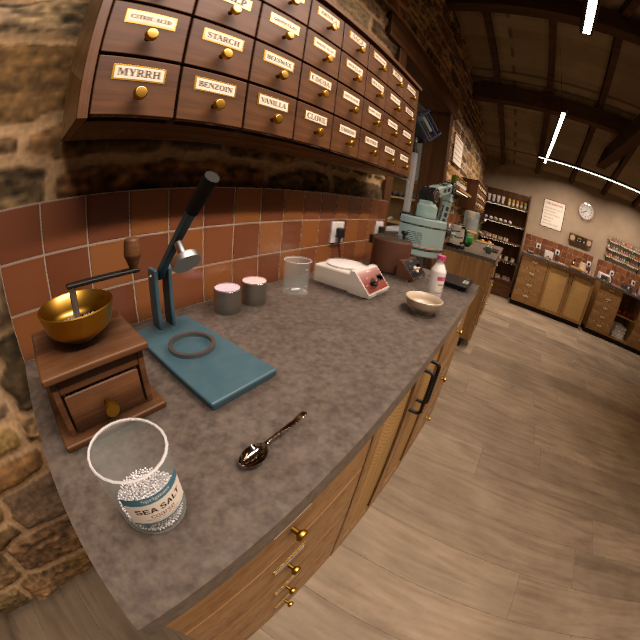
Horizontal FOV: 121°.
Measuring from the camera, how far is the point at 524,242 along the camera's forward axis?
4.207 m

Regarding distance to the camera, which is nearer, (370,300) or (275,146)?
(275,146)

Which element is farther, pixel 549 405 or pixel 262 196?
pixel 549 405

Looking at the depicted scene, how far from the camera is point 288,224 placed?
36.62 inches

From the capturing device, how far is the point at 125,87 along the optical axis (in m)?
0.290

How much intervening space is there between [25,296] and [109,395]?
31.4 cm

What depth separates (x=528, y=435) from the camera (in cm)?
156.5

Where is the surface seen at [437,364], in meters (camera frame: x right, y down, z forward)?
(0.324, 0.123, 0.787)

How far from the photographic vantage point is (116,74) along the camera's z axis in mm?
266

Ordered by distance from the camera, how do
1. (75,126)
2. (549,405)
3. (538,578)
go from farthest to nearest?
1. (549,405)
2. (538,578)
3. (75,126)

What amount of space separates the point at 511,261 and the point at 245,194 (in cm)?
498.4

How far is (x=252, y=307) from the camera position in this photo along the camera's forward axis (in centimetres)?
76.9

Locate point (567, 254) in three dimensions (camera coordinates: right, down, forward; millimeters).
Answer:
(4110, -1088, 3779)

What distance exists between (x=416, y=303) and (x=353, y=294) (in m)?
0.211

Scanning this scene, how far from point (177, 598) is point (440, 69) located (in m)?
2.841

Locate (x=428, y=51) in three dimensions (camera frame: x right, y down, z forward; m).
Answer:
(0.750, -1.856, 1.417)

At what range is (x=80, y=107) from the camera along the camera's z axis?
252mm

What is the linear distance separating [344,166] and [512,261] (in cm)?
450.9

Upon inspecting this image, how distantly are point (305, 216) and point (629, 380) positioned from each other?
413.7cm

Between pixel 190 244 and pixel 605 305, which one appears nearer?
pixel 190 244

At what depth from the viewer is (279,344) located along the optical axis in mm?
612

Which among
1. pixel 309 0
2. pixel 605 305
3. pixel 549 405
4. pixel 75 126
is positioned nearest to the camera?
pixel 75 126

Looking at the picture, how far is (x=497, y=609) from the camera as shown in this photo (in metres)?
0.627
